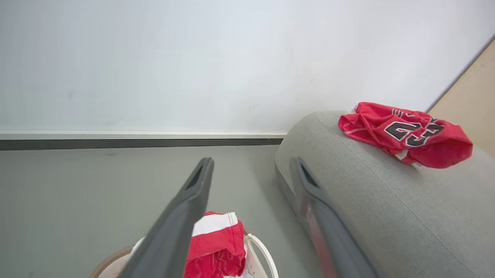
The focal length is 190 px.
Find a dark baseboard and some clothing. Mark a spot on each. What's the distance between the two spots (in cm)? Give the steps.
Dark baseboard: pixel (244, 142), depth ~ 87.0 cm
Clothing: pixel (425, 140), depth ~ 36.2 cm
Offset across the image ~ 36.6 cm
Depth offset = 87.0 - 36.2 = 50.8 cm
Distance = sqrt(offset across the image**2 + depth offset**2) = sqrt(36.6**2 + 50.8**2) = 62.6 cm
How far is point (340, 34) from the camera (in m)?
0.67
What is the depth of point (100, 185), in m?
0.53
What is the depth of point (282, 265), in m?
0.53
